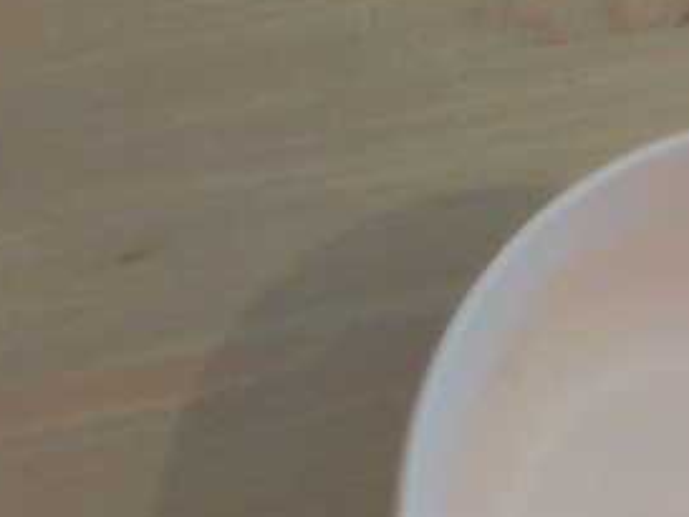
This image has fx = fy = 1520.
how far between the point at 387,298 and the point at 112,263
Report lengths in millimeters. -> 48 millimeters.
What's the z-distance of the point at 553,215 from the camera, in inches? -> 8.7 inches.
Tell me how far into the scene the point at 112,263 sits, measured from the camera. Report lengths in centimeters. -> 26.1 centimeters.
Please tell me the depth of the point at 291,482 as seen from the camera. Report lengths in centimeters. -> 25.4 centimeters.
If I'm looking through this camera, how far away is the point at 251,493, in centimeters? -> 25.3 centimeters.
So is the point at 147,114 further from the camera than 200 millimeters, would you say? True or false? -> True.
